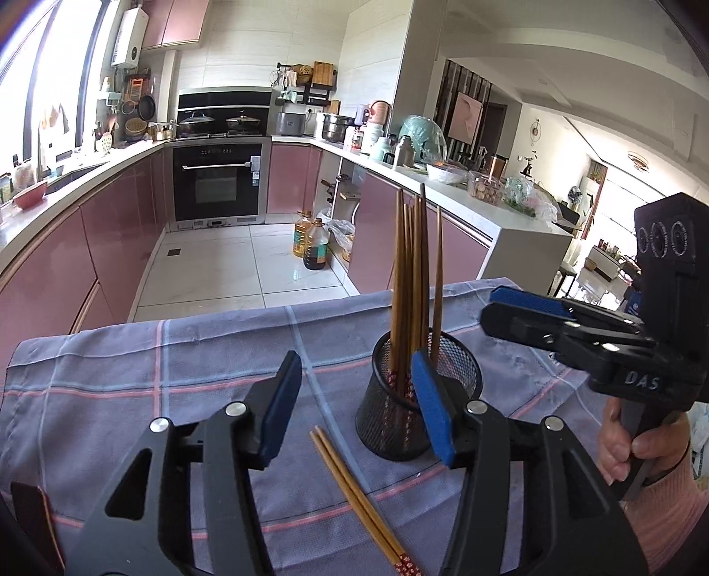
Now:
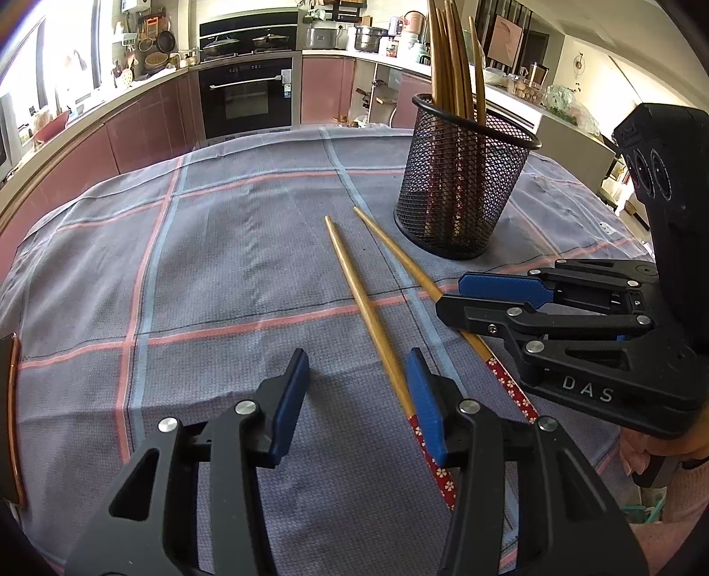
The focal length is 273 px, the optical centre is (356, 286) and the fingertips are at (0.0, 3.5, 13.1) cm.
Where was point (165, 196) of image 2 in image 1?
[153, 383]
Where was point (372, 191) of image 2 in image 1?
[337, 396]
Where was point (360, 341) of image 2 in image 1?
[337, 535]
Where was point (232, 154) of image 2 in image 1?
[208, 340]
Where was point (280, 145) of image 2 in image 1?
[251, 334]
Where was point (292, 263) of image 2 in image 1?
[280, 482]
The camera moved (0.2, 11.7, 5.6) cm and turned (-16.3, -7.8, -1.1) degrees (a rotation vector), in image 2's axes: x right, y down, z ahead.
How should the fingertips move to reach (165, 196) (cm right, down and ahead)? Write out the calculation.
Match in image 1: (153, 383)
Lens distortion: too large to triangulate
Depth ≈ 20.1 cm
Right of the camera ≈ -18.1 cm
Down from the camera ≈ -8.6 cm
From the fingertips = (right, down, depth) − fingertips = (-18.1, -8.6, 20.1) − (0.0, 3.5, 13.1) = (-18.1, -12.1, 7.0) cm
Between the fingers? no
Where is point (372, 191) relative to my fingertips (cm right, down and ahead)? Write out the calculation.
Match in image 1: (337, 396)
Lens distortion: too large to triangulate
Depth ≈ 22.7 cm
Right of the camera ≈ 1.4 cm
Down from the camera ≈ -8.3 cm
From the fingertips = (right, down, depth) − fingertips = (1.4, -8.3, 22.7) − (0.0, 3.5, 13.1) = (1.4, -11.8, 9.6) cm
Between the fingers? no
